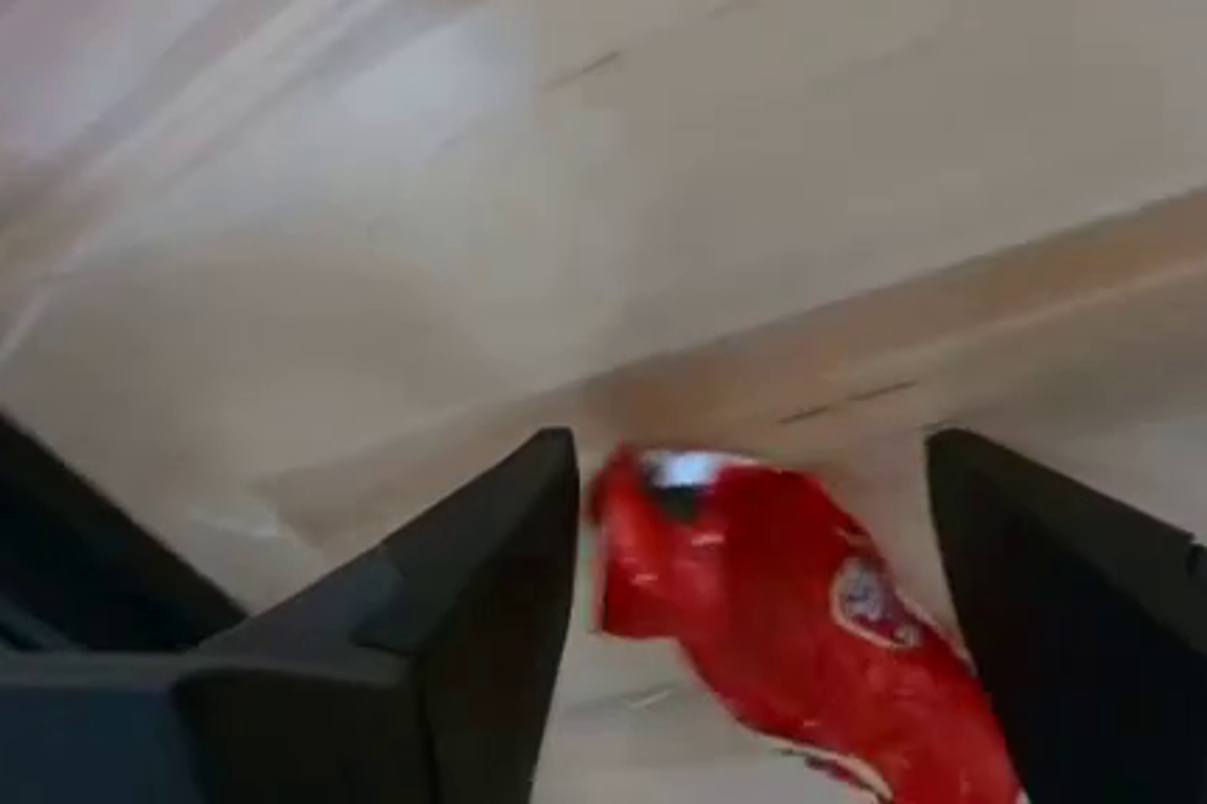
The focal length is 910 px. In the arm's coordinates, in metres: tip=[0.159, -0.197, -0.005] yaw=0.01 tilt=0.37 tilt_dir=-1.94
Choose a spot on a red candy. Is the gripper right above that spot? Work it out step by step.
Red candy: pixel (796, 620)
Spot straight below the gripper: (761, 467)
Offset right in the image ~ 0.006 m
Offset up in the image ~ -0.012 m
Image right, in the arm's axes = (cos(yaw), sin(yaw)) = (cos(0.01), sin(0.01)) = (1.000, 0.010)
Image up, in the arm's axes = (-sin(yaw), cos(yaw)) = (-0.010, 1.000)
Move = offset right * image right + offset up * image up = 0.006 * (1.000, 0.010) + (-0.012) * (-0.010, 1.000) = (0.006, -0.012) m
Goal = tip + move = (0.159, -0.197) + (0.006, -0.012) = (0.165, -0.209) m
Length of the move = sqrt(0.006**2 + (-0.012)**2) = 0.013 m
Lined up (within 0.02 m)? 0.013 < 0.02, so yes
